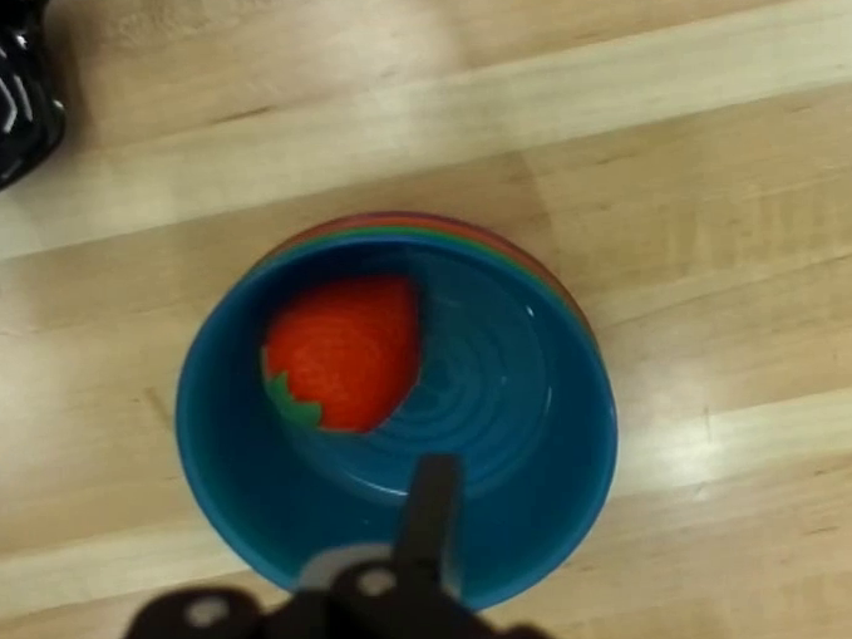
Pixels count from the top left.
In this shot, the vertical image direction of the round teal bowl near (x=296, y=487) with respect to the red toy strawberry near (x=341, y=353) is down.
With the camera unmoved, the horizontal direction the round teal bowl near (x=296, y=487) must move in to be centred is right.
